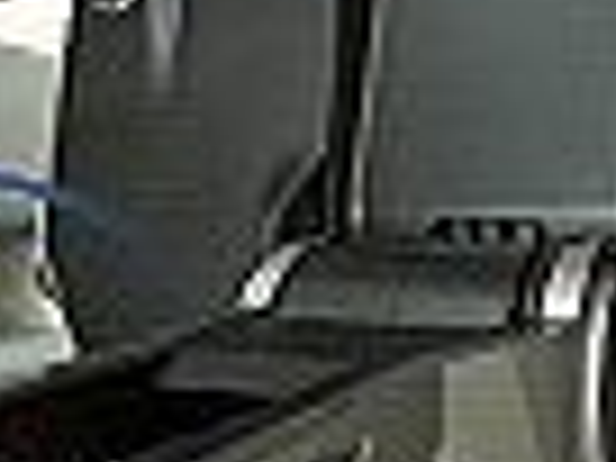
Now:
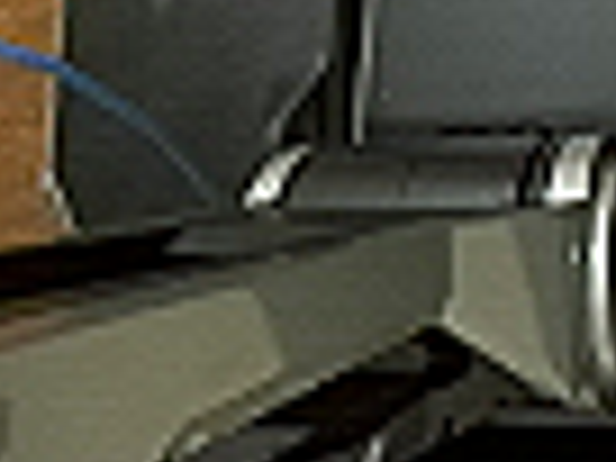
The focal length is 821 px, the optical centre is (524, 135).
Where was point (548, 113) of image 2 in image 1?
[543, 208]
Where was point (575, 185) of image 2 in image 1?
[568, 301]
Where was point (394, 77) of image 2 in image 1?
[393, 165]
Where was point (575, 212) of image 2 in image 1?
[567, 337]
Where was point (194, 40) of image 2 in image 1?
[192, 123]
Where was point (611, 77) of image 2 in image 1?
[605, 177]
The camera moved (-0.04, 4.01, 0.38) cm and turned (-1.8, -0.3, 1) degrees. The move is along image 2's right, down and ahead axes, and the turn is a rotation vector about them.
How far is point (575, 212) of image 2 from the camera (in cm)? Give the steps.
Same point in image 1: (567, 337)
Lens distortion: small
Corrected for the turn = (567, 337) rotated by (1.8, 0.3, -1) degrees = (574, 309)
Parallax in y = 309 − 212 = 97 px
Pixels from centre = 309 − 135 = 174 px
Depth = (focal length × move down − pixels from centre × move ahead) ÷ parallax = (821 × 4.01 − 174 × 0.38) ÷ 97 = (3292.21 − 66.12) ÷ 97 = 3226.09 ÷ 97 = 33.3 cm
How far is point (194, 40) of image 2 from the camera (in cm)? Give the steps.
Same point in image 1: (192, 123)
Lens distortion: small
Corrected for the turn = (192, 123) rotated by (1.8, 0.3, -1) degrees = (196, 103)
Parallax in y = 103 − 40 = 63 px
Pixels from centre = 103 − 135 = -32 px
Depth = (focal length × move down − pixels from centre × move ahead) ÷ parallax = (821 × 4.01 − (-32) × 0.38) ÷ 63 = (3292.21 − (-12.16)) ÷ 63 = 3304.37 ÷ 63 = 52.5 cm
